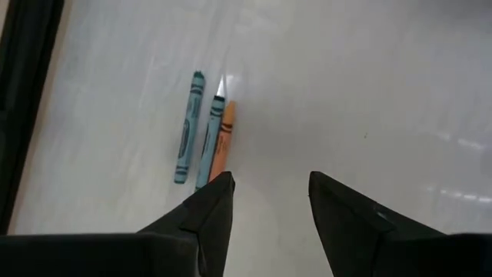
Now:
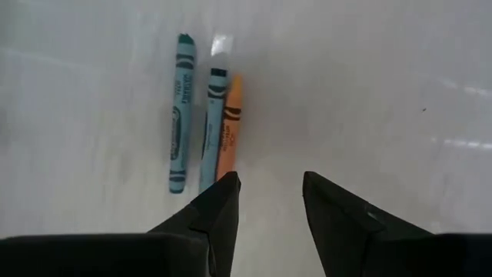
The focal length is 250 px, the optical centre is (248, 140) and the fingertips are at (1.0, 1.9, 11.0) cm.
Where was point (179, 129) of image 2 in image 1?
[187, 135]
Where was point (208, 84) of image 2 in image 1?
[211, 106]
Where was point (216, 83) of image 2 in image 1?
[217, 106]
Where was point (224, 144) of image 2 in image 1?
[218, 149]
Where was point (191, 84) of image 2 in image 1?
[199, 106]
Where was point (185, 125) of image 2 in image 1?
[192, 132]
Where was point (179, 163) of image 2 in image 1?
[184, 160]
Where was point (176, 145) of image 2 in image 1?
[183, 146]
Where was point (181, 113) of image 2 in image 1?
[190, 124]
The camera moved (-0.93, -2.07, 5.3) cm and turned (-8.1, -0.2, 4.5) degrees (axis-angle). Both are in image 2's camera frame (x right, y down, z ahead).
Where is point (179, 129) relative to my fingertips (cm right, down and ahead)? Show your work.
Match in image 1: (187, 135)
Lens distortion: small
Without the rotation = (187, 135) rotated by (8.1, 0.2, -4.5) degrees = (186, 104)
Parallax in y = 104 − 129 = -25 px
Pixels from centre = 104 − 140 = -36 px
Depth = (focal length × move down − pixels from centre × move ahead) / parallax = (250 × (-2.07) − (-36) × 5.3) / (-25) = (-517.5 − (-190.8)) / (-25) = -326.7 / (-25) = 13.1 cm
Right of the camera = (x − centre x) × depth / focal length = (179 − 248) × 13.1 / 250 = -3.6 cm
Down from the camera = (y − centre y) × depth / focal length = (129 − 140) × 13.1 / 250 = -0.6 cm
From the fingertips = (right, down, depth) − fingertips = (-3.6, -0.6, 13.1) − (1.0, 1.9, 11.0) = (-4.6, -2.5, 2.1) cm
Between the fingers? no
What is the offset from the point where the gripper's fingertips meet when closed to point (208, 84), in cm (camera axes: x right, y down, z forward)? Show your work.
Match in image 1: (211, 106)
Lens distortion: small
Without the rotation = (211, 106) rotated by (8.1, 0.2, -4.5) degrees = (207, 72)
Parallax in y = 72 − 84 = -12 px
Pixels from centre = 72 − 140 = -68 px
Depth = (focal length × move down − pixels from centre × move ahead) / parallax = (250 × (-2.07) − (-68) × 5.3) / (-12) = (-517.5 − (-360.4)) / (-12) = -157.1 / (-12) = 13.1 cm
Right of the camera = (x − centre x) × depth / focal length = (208 − 248) × 13.1 / 250 = -2.1 cm
Down from the camera = (y − centre y) × depth / focal length = (84 − 140) × 13.1 / 250 = -2.9 cm
From the fingertips = (right, down, depth) − fingertips = (-2.1, -2.9, 13.1) − (1.0, 1.9, 11.0) = (-3.1, -4.8, 2.1) cm
Between the fingers? no
